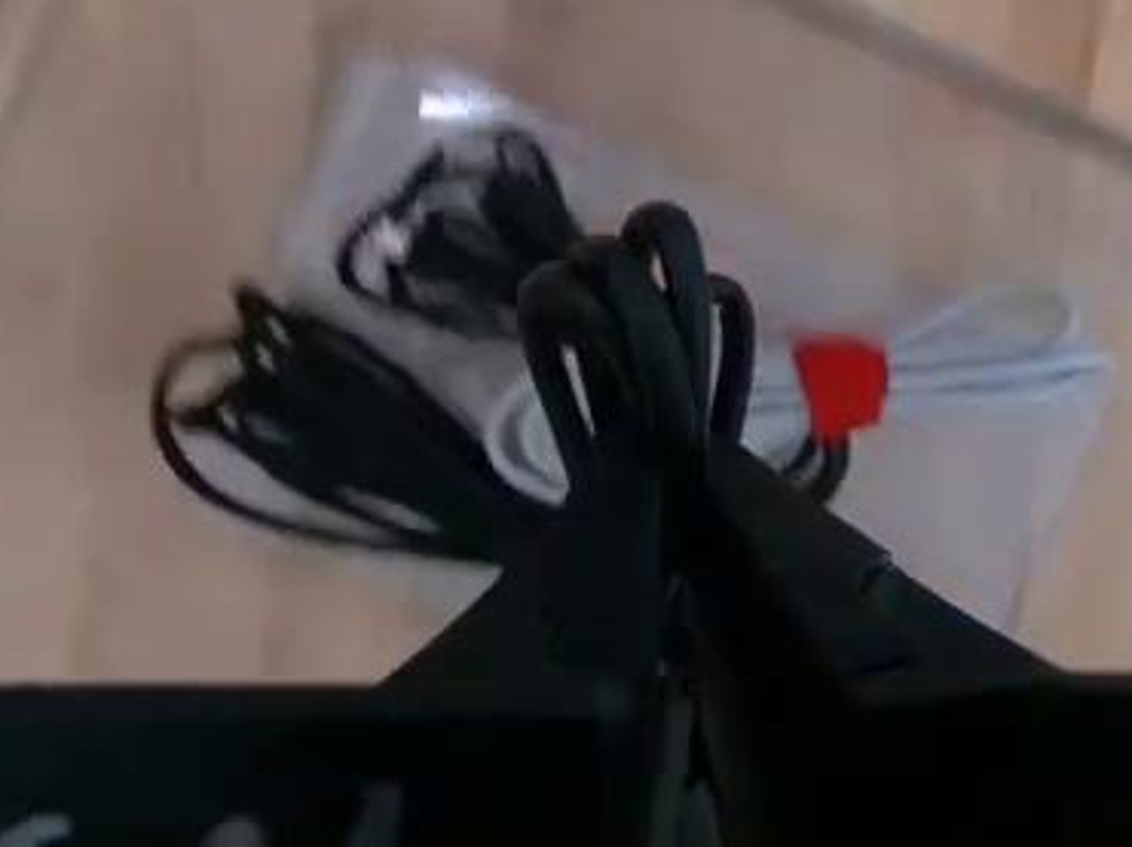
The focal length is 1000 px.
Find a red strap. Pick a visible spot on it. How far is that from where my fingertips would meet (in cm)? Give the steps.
Where the fingertips would meet: at (681, 473), depth ≈ 10.9 cm
Red strap: at (839, 359), depth ≈ 20.1 cm
Forward = object depth - fingertip depth = 20.1 - 10.9 = 9.2 cm
Right of the fingertips ≈ 4.1 cm
Down from the fingertips ≈ -0.7 cm
Straight-line distance = √(forward² + right² + down²) = √(9.2² + 4.1² + (-0.7)²) = 10.1 cm
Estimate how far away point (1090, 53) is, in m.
0.235
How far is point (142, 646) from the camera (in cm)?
23.2
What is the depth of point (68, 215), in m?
0.226
